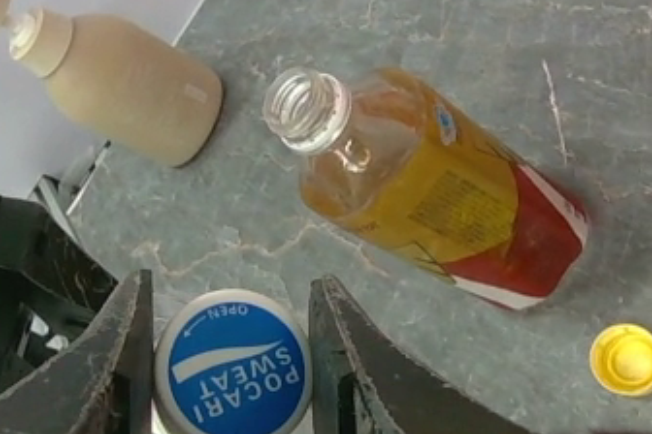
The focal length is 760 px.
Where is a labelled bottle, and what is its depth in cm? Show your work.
Location: (398, 169)
Edges: (379, 244), (461, 113)
Apparent span = sqrt((461 - 379)^2 + (244 - 113)^2) = 155 px
True span: about 6.2 cm
Depth = focal length * true span / apparent span = 760 * 6.2 / 155 = 30.4 cm
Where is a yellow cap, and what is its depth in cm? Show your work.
Location: (627, 355)
Edges: (629, 324), (629, 396)
Apparent span = 396 - 324 = 72 px
True span: about 3.1 cm
Depth = focal length * true span / apparent span = 760 * 3.1 / 72 = 32.7 cm
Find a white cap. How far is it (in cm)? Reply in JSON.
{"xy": [41, 33], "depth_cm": 52.0}
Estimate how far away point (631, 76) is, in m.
0.382
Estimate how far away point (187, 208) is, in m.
0.607
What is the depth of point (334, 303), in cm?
12.6
